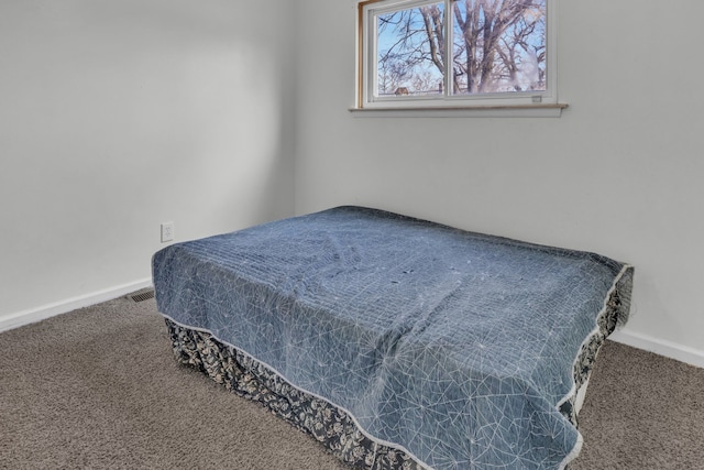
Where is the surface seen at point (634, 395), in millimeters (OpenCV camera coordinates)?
(1058, 602, 1705)

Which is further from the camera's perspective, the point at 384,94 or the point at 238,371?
the point at 384,94

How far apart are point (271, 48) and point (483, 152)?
1.63 meters

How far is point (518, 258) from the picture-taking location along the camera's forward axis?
193 cm

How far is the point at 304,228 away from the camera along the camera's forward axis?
2324 mm

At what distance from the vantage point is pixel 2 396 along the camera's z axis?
1.66 m

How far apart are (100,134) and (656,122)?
2.59 meters

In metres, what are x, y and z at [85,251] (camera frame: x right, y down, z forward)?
(-1.41, 0.09, 2.40)

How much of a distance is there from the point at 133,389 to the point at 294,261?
0.77 metres

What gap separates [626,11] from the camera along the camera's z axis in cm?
190

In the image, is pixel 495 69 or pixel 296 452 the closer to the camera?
pixel 296 452

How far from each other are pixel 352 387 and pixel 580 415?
88 cm

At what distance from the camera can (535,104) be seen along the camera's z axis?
2.19m

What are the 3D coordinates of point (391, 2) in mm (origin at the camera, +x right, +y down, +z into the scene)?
(232, -1376, 2697)

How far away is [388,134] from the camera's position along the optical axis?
9.10ft

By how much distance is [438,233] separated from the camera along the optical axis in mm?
2309

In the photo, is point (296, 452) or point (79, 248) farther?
point (79, 248)

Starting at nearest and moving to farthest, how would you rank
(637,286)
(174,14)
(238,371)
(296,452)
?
(296,452) → (238,371) → (637,286) → (174,14)

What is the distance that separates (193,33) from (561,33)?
78.0 inches

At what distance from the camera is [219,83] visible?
9.23 ft

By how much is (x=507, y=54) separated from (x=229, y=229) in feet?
6.52

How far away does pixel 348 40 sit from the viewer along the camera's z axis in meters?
2.89

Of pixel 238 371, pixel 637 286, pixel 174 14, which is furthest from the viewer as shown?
pixel 174 14
